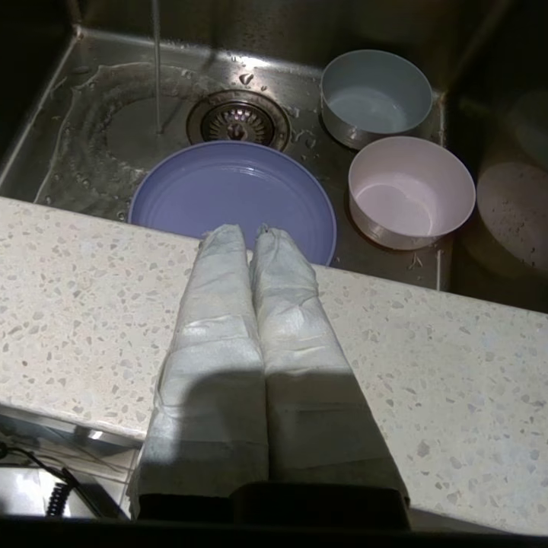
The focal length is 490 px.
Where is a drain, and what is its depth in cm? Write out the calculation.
Position in the image: (236, 115)
Opposite edges: (189, 114), (288, 121)
Span in the image = sqrt((288 - 189)^2 + (121 - 114)^2) = 99 px
Actual span: about 11.4 cm
Depth = focal length * actual span / span in the image = 490 * 11.4 / 99 = 56.4 cm
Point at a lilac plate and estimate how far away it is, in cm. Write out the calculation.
Position in the image: (225, 181)
Opposite edges: (147, 174), (334, 214)
Span in the image = sqrt((334 - 147)^2 + (214 - 174)^2) = 191 px
Actual span: about 19.1 cm
Depth = focal length * actual span / span in the image = 490 * 19.1 / 191 = 49.0 cm
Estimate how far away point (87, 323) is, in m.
0.22
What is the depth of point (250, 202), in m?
0.51
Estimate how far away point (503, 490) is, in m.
0.19
